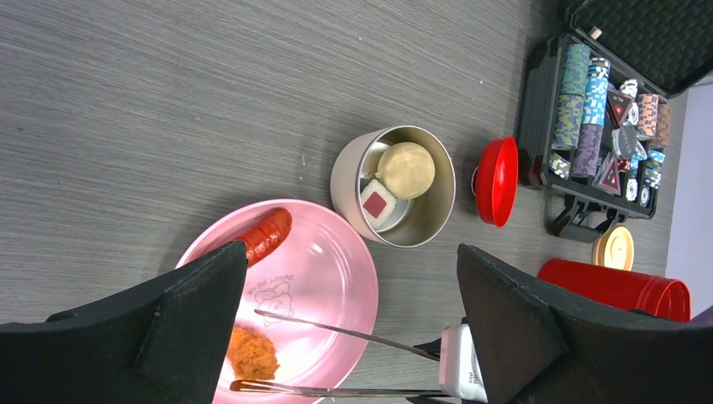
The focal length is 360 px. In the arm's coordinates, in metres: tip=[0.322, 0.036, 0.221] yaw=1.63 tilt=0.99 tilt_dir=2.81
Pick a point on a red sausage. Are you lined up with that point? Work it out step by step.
Red sausage: at (266, 236)
Going straight down, the gripper lands at: (243, 226)
Gap right in the picture ~ 0.017 m
Gap up in the picture ~ -0.008 m
Picture right, in the arm's axes = (cos(yaw), sin(yaw)) = (cos(1.63), sin(1.63)) = (-0.059, 0.998)
Picture up, in the arm's axes = (-sin(yaw), cos(yaw)) = (-0.998, -0.059)
Move = gap right * picture right + gap up * picture up = 0.017 * (-0.059, 0.998) + (-0.008) * (-0.998, -0.059) = (0.007, 0.017) m
Target = tip + move = (0.322, 0.036) + (0.007, 0.017) = (0.329, 0.053) m
Distance to move = sqrt(0.007**2 + 0.017**2) = 0.018 m
Lined up (within 0.02 m)? 0.018 < 0.02, so yes
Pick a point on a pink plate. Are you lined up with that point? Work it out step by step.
Pink plate: at (313, 282)
Going straight down, the gripper lands at: (243, 226)
Gap right in the picture ~ 0.071 m
Gap up in the picture ~ -0.058 m
Picture right, in the arm's axes = (cos(yaw), sin(yaw)) = (cos(1.63), sin(1.63)) = (-0.059, 0.998)
Picture up, in the arm's axes = (-sin(yaw), cos(yaw)) = (-0.998, -0.059)
Move = gap right * picture right + gap up * picture up = 0.071 * (-0.059, 0.998) + (-0.058) * (-0.998, -0.059) = (0.054, 0.074) m
Target = tip + move = (0.322, 0.036) + (0.054, 0.074) = (0.376, 0.110) m
Distance to move = sqrt(0.054**2 + 0.074**2) = 0.092 m
Lined up (within 0.02 m)? 0.092 >= 0.02, so no
